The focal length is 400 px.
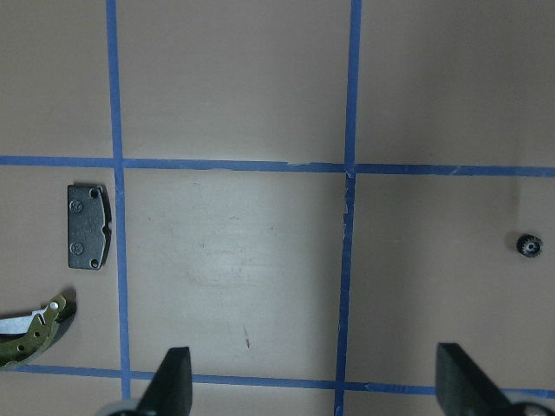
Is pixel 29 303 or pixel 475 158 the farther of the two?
pixel 29 303

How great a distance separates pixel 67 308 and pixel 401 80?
1.376 feet

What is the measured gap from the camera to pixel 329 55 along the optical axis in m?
0.390

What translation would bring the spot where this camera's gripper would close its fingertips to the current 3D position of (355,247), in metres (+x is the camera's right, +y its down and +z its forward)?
(0.066, -0.018, 0.257)

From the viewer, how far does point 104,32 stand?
399 mm

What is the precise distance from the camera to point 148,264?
433 millimetres

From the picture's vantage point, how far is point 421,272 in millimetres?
417

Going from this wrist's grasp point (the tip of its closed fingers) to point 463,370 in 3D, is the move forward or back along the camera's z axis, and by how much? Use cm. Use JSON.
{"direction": "back", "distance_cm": 3.6}

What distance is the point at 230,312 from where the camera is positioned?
0.435 meters

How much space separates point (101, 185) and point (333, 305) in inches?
10.88

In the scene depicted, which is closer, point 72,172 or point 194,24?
point 194,24

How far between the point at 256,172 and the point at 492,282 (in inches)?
10.59

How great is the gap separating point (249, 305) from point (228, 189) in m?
0.127

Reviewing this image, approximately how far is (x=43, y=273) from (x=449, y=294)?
43.7 centimetres

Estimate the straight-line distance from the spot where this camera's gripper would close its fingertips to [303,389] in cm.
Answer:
31.7

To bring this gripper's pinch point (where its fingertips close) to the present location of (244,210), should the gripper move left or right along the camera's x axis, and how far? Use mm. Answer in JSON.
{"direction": "left", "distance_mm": 49}

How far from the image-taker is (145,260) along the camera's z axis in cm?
43.2

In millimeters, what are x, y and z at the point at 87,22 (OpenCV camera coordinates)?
(-192, -186, 399)

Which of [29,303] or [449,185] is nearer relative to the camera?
[449,185]

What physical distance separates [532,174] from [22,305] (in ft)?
1.831

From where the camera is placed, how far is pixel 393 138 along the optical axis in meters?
0.398

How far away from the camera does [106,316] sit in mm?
444

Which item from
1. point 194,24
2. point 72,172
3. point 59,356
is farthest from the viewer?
point 59,356

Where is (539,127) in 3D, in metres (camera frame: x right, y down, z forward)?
(0.252, -0.080, 0.389)

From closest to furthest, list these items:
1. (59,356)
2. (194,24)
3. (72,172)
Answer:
(194,24) → (72,172) → (59,356)

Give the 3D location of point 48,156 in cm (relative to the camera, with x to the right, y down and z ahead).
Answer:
(-24.2, -5.6, 42.1)

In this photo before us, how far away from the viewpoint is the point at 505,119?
390 millimetres
